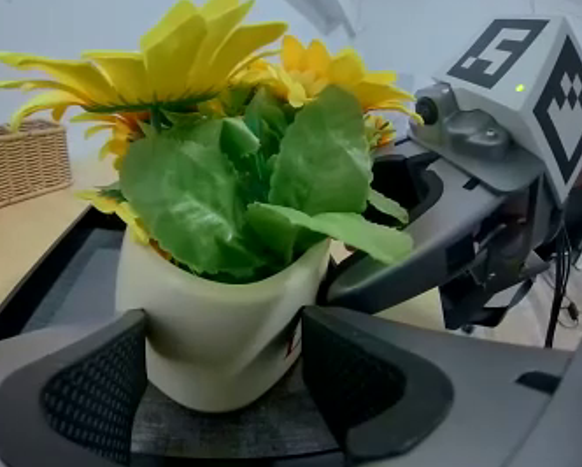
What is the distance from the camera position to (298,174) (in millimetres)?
89

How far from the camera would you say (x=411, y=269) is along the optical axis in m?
0.115

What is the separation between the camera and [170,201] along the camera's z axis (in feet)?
0.251

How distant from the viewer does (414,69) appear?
7.530 feet

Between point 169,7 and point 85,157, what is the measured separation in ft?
1.395

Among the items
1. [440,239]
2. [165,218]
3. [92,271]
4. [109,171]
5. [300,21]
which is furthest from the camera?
[300,21]

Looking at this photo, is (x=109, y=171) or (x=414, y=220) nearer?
(x=414, y=220)

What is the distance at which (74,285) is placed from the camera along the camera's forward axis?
0.162m

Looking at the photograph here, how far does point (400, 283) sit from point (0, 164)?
40.7 cm

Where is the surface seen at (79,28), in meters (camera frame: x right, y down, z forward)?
(-0.369, -0.361, 0.283)

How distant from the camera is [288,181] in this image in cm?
8.9

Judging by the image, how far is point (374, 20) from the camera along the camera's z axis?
215.3 cm

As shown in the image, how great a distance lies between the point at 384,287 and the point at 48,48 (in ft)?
1.834

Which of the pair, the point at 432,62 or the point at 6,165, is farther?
the point at 432,62

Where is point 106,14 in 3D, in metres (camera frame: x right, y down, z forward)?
(-0.343, -0.417, 0.315)

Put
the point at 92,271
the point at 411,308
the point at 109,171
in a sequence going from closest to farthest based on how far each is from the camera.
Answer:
the point at 92,271
the point at 411,308
the point at 109,171

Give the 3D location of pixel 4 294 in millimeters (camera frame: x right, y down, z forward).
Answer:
(-215, 62, 135)

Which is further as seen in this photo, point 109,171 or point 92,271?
point 109,171

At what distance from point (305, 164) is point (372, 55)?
2.964 m

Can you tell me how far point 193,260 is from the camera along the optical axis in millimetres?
81

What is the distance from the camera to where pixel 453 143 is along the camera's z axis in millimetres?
139

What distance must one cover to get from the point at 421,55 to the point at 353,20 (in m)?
0.793

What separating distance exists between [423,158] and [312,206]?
103mm
